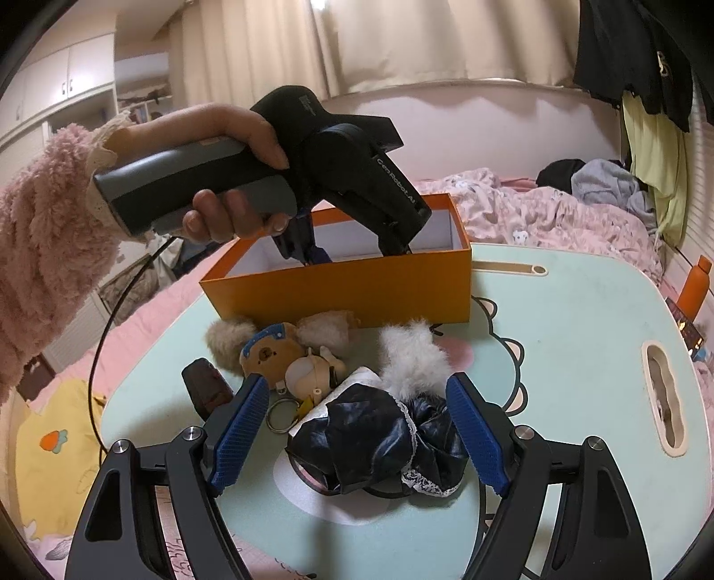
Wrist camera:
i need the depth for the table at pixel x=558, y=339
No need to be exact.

7 in

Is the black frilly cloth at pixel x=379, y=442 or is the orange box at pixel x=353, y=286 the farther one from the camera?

the orange box

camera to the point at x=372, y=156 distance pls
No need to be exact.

6 in

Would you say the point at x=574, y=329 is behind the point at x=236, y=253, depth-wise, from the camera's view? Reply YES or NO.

NO

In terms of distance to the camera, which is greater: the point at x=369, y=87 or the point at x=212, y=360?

the point at x=369, y=87

